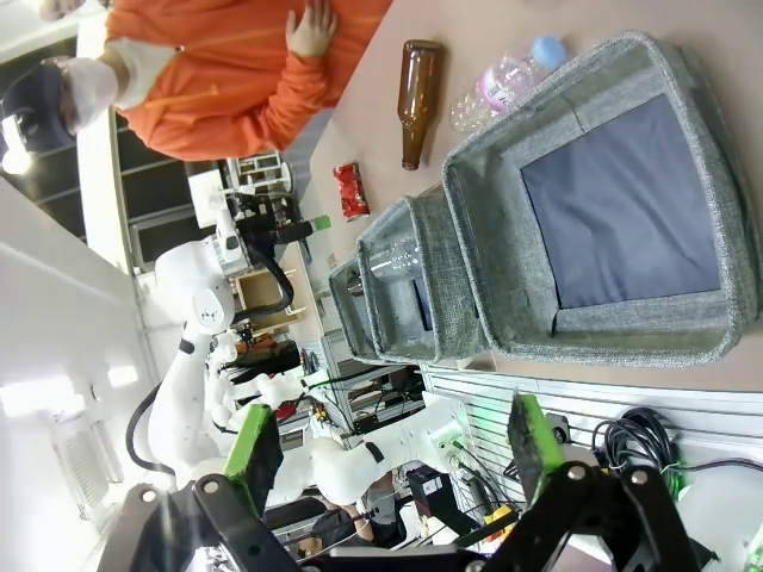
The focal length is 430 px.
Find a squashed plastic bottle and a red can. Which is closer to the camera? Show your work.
Squashed plastic bottle: at (515, 74), depth ≈ 35.8 cm
Red can: at (346, 173), depth ≈ 89.6 cm
Compare the depths: 35.8 < 89.6
Closer to the camera: squashed plastic bottle
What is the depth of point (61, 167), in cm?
464.5
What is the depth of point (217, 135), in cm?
81.0
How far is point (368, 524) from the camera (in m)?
2.492
